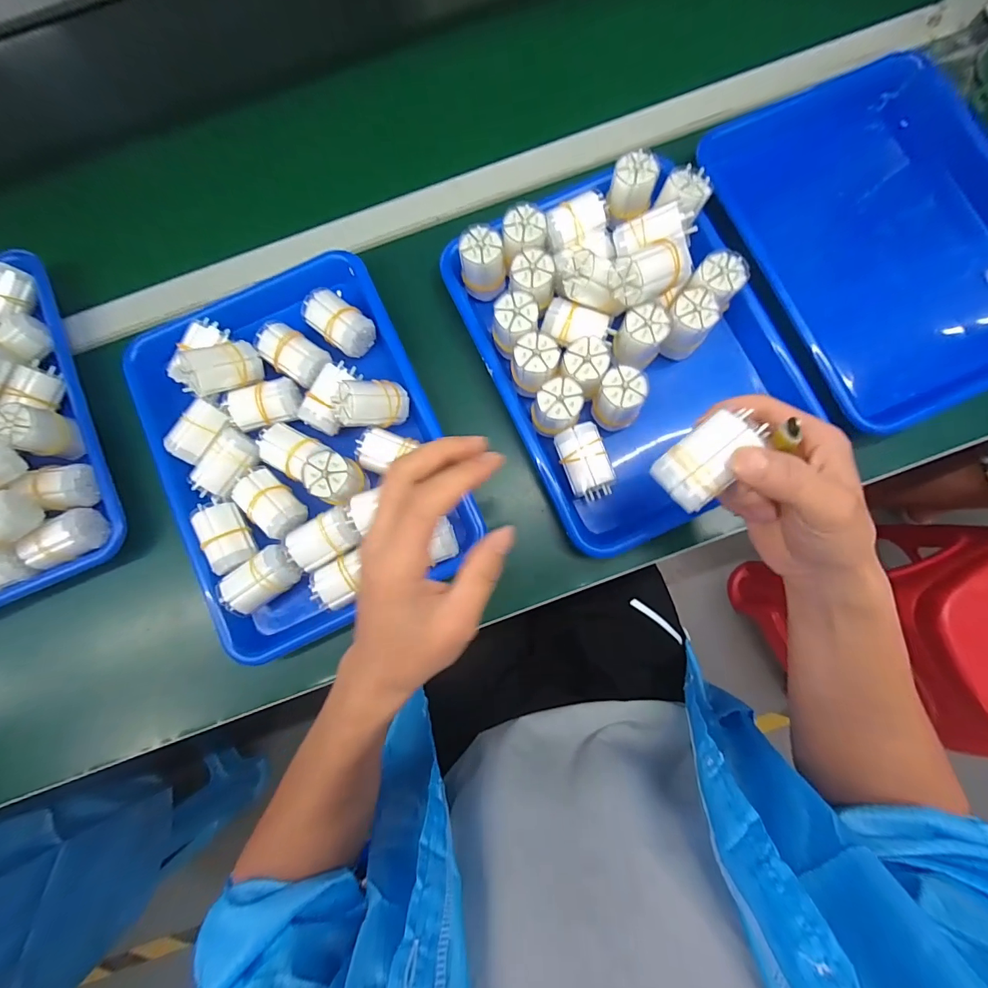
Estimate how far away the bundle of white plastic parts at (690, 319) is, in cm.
38.4
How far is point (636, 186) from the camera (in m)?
0.378
